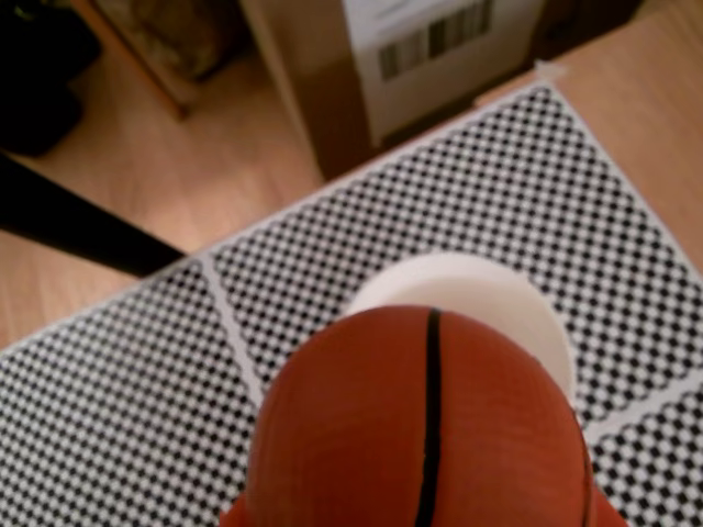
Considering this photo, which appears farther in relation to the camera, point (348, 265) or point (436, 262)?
point (348, 265)

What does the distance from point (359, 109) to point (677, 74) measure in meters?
0.27

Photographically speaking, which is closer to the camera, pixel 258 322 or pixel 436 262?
pixel 436 262

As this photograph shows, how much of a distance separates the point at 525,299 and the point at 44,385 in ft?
1.03

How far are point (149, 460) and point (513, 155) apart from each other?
0.31 metres

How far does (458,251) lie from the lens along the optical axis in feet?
0.82

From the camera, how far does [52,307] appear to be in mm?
789

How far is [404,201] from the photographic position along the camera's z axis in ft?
0.86

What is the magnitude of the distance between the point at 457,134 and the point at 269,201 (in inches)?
22.78

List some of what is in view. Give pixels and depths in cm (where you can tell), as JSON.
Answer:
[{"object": "barcode label", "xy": [428, 45], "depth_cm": 37.1}, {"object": "basketball", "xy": [423, 429]}, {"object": "cream-white cup", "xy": [467, 290]}, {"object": "dark bar", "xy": [77, 225], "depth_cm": 20.8}]

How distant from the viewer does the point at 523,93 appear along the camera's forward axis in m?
0.27

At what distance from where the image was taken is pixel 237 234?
27.2cm

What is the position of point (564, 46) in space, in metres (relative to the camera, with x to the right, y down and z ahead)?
(0.262, -0.272, 0.464)

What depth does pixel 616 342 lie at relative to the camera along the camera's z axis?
22.5 centimetres

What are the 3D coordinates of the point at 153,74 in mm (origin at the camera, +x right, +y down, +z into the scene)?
(-401, -399, 780)

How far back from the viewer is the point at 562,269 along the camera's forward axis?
23.9 centimetres

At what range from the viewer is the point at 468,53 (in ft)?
1.32
